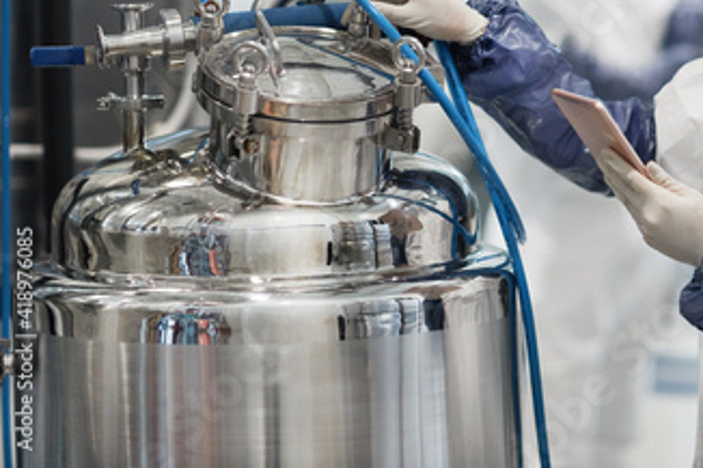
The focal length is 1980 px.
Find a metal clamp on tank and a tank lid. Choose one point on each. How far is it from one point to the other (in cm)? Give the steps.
Metal clamp on tank: at (406, 95), depth ≈ 272.3 cm
Tank lid: at (298, 76), depth ≈ 267.9 cm
Offset across the image ≈ 14.5 cm
Depth offset = 272.3 − 267.9 = 4.4 cm
Straight-line distance = √(offset across the image² + depth offset²) = √(14.5² + 4.4²) = 15.2 cm
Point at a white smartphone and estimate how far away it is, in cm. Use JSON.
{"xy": [596, 126], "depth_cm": 283.5}
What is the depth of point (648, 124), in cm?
325.2
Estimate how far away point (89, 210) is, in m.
2.688
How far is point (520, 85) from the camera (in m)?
3.162
